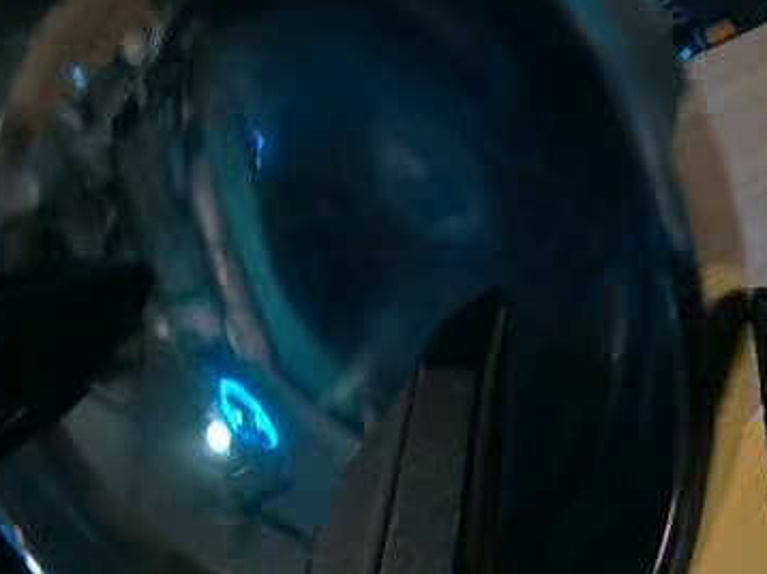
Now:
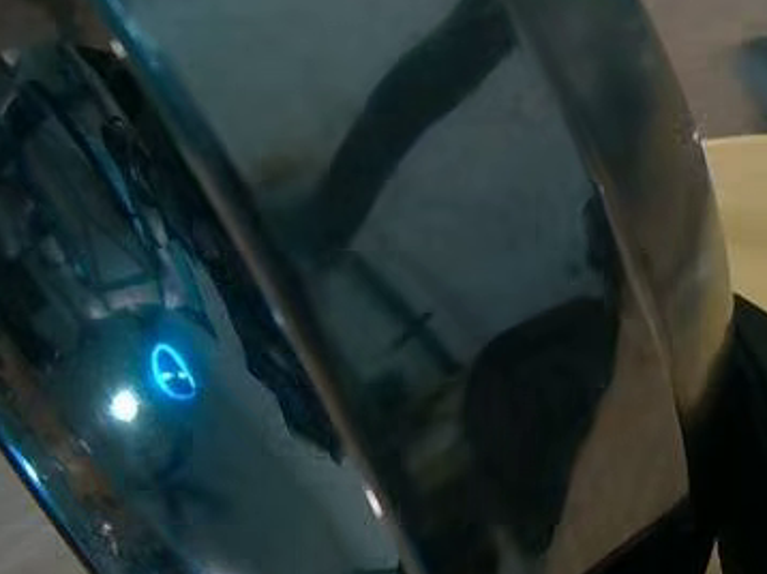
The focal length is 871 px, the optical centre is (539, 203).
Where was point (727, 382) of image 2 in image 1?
on the gripper
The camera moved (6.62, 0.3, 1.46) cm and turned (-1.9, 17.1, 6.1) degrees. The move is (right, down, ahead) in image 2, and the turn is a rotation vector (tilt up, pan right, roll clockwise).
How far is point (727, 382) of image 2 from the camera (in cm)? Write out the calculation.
In image 1: it moves with the camera, so can't triangulate
Estimated depth ≈ 7.5 cm
